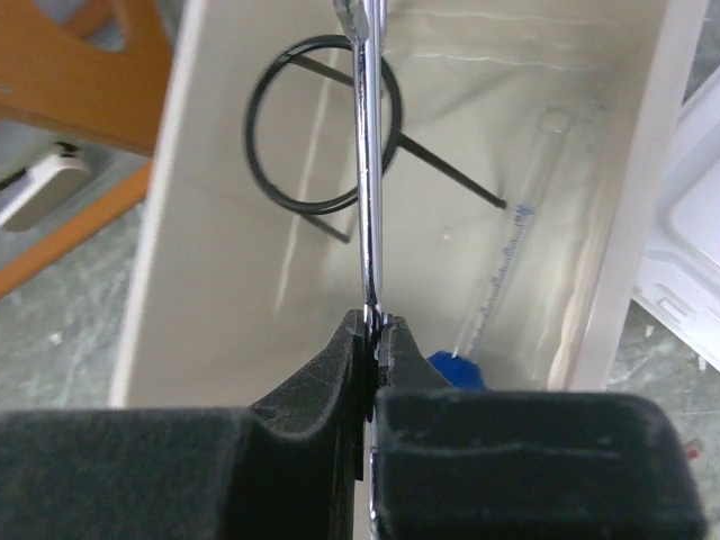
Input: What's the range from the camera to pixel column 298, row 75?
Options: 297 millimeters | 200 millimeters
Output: 297 millimeters
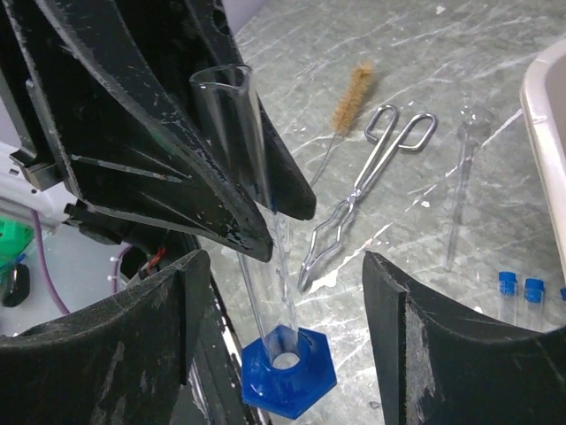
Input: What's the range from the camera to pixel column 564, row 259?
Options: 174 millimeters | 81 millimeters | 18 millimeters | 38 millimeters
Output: 174 millimeters
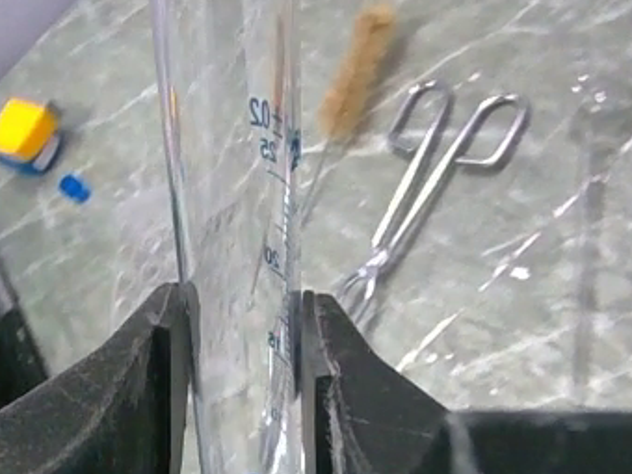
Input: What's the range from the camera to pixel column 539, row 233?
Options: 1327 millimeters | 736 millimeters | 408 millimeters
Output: 408 millimeters
